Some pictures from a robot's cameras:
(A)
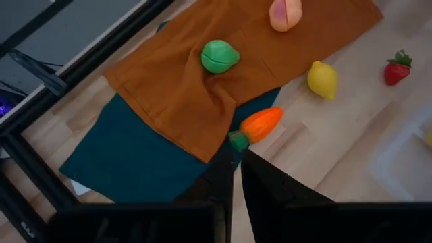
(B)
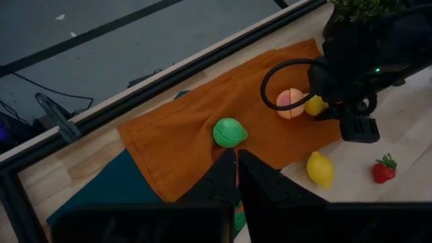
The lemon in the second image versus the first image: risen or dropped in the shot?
Dropped
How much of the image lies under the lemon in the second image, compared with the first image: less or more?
Less
